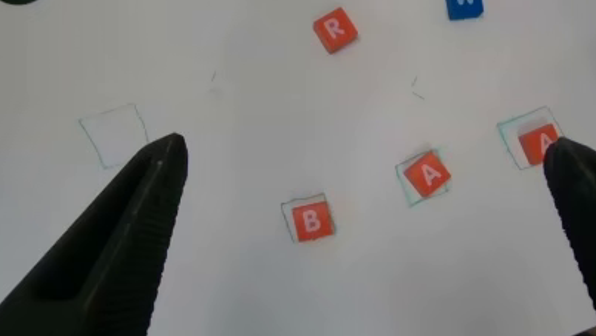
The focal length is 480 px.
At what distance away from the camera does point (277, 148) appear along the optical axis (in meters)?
0.43

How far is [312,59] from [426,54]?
0.359ft

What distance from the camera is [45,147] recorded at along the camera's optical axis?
0.43m

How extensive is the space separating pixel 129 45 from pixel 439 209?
1.048 feet

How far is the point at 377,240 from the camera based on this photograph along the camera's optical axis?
428 mm

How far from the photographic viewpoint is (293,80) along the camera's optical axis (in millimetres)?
441

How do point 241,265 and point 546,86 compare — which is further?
point 546,86

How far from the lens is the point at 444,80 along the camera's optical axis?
1.467 ft

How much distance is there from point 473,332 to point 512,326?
3.7cm

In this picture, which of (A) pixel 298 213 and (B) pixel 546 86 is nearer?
(A) pixel 298 213

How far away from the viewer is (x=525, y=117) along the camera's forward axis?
0.45 m

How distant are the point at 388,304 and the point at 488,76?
0.773 ft

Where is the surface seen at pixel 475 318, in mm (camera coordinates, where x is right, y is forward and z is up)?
(162, 423, -137)

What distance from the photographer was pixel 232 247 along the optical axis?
42.2cm

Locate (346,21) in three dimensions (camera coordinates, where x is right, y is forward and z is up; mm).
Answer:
(45, 433, 133)

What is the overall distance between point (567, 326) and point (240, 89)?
0.37m

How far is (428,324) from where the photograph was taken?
1.381ft

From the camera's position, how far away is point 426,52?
449 mm

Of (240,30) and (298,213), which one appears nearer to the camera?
(298,213)

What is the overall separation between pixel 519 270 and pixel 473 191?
0.08m

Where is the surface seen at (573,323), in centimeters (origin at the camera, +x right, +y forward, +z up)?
(25.6, 42.7, -14.4)
